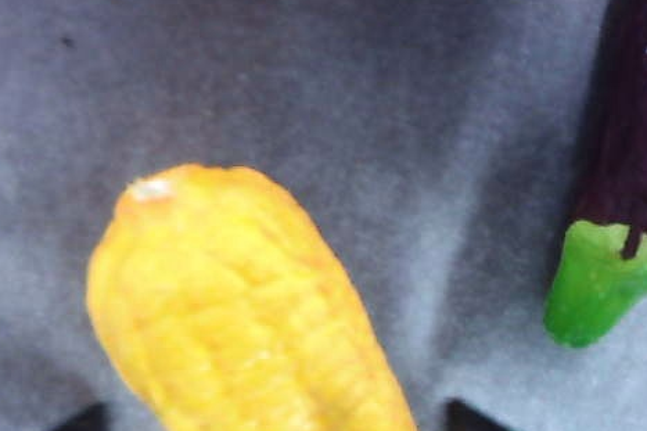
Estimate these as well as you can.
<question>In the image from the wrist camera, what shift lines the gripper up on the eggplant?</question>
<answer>Right: 7.3 centimeters, up: 3.7 centimeters.</answer>
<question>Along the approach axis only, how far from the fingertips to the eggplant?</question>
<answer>1.0 centimeters.</answer>
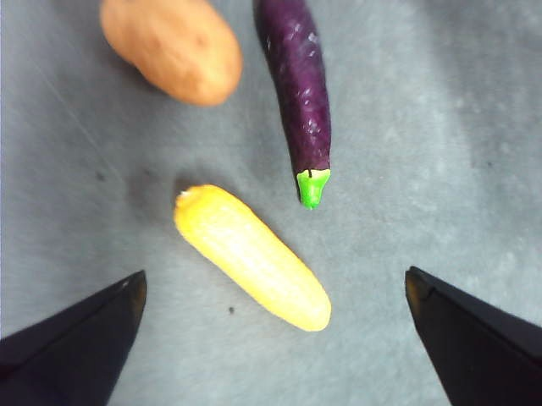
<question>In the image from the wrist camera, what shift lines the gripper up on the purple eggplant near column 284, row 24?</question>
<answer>Right: 0.5 centimeters, up: 9.6 centimeters.</answer>
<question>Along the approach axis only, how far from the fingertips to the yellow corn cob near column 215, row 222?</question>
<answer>9.8 centimeters.</answer>
